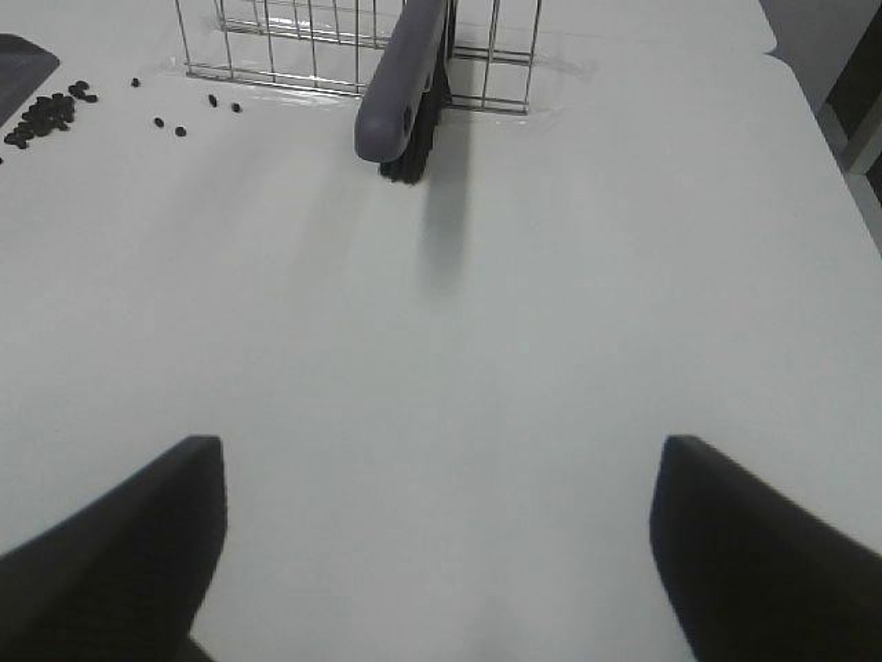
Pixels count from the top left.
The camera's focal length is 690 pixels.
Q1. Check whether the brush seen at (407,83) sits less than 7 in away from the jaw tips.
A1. no

